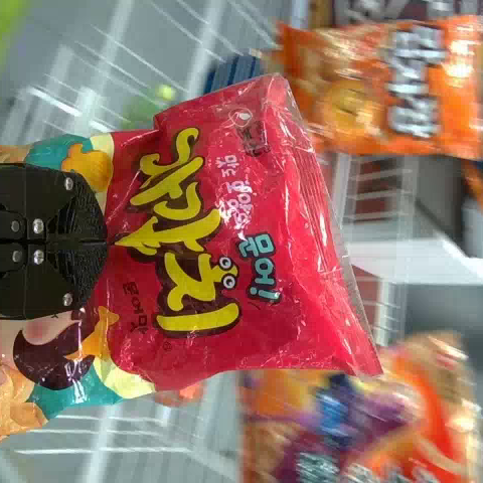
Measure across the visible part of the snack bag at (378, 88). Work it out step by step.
Real size ≈ 13.8 cm
Edge pixels: (377, 25), (381, 153)
Size in pixels = √((381 - 377)² + (153 - 25)²) = 128 px
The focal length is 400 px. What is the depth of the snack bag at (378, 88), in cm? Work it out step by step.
Depth = focal length × real size / size in pixels = 400 × 13.8 / 128 = 43.1 cm
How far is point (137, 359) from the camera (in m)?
0.182
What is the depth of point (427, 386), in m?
0.348
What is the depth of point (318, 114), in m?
0.432
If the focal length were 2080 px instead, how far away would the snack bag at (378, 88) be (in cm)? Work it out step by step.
Depth = focal length × real size / size in pixels = 2080 × 13.8 / 128 = 224.2 cm
